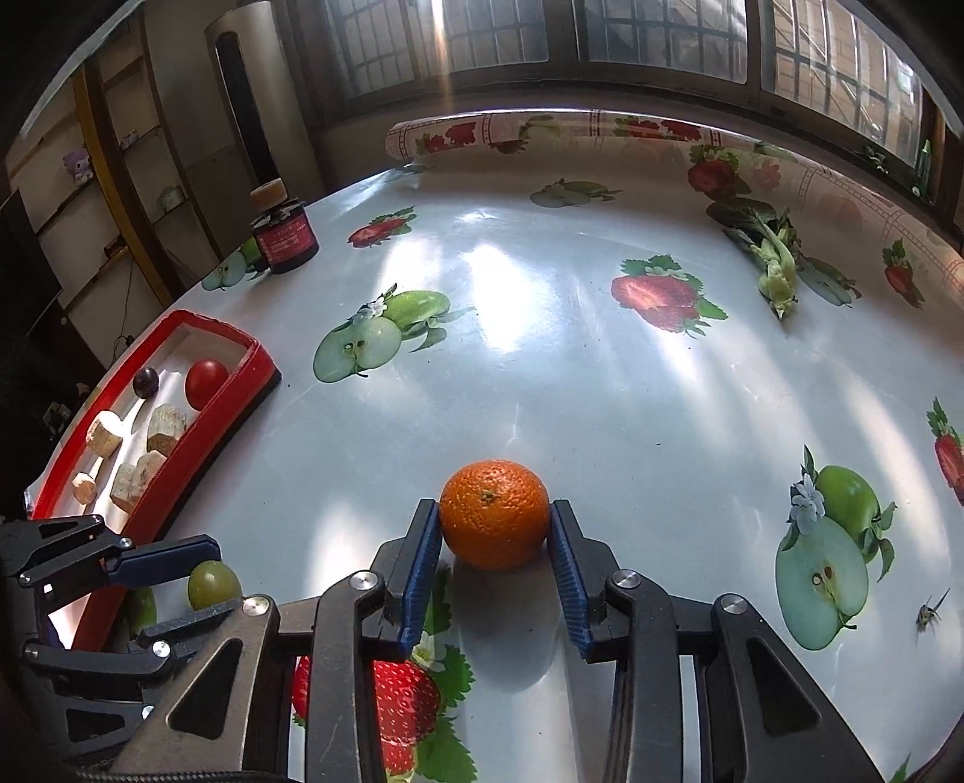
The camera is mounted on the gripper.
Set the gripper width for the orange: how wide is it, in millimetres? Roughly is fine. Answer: About 34 mm, judging by the image.
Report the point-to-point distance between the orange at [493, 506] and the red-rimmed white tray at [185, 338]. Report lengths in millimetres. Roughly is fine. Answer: That's roughly 344 mm.
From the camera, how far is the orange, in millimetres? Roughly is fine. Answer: I'd estimate 106 mm.
